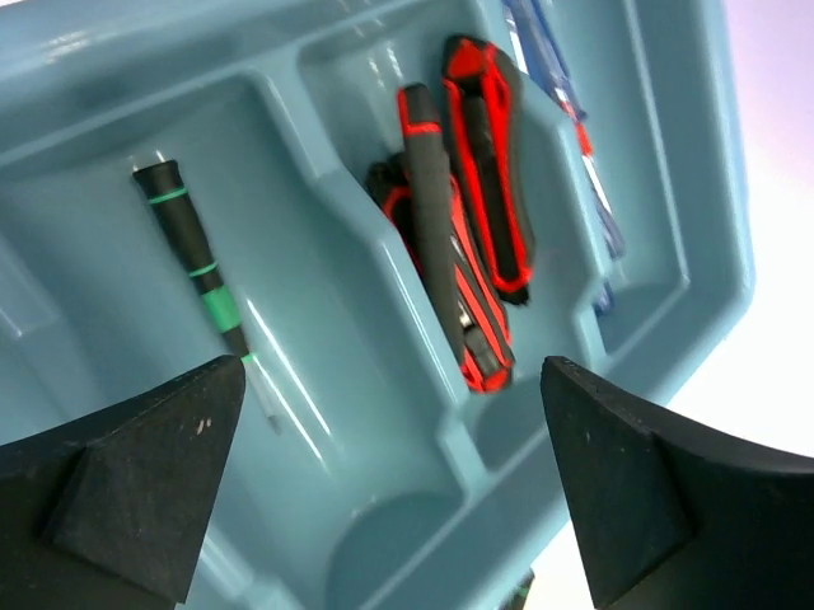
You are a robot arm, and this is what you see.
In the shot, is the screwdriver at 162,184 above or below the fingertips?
above
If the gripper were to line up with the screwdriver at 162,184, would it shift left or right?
left
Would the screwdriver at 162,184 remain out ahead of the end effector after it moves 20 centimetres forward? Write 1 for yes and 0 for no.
0
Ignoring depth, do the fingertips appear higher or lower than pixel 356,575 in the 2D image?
higher
